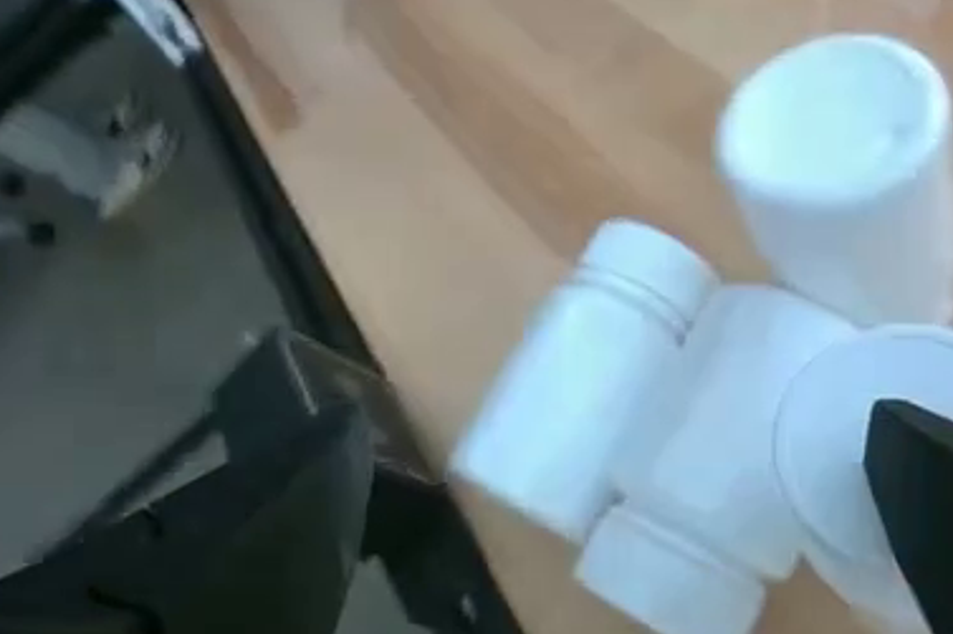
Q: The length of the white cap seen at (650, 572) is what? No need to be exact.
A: 35 mm
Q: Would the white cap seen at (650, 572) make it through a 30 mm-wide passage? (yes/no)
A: yes
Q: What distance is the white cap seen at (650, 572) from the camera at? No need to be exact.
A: 159 mm
